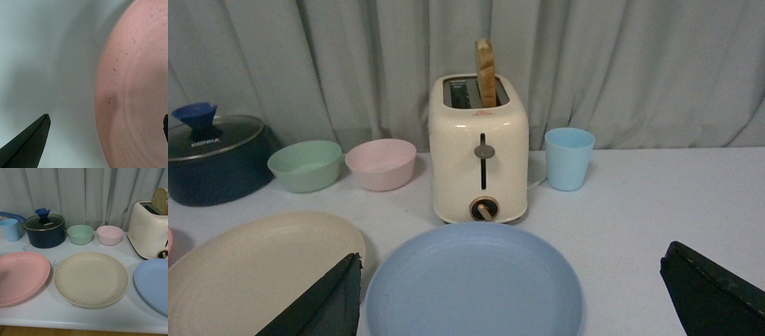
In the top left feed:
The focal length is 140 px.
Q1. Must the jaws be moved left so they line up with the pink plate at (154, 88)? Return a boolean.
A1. False

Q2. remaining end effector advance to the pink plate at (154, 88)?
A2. Around 42 mm forward.

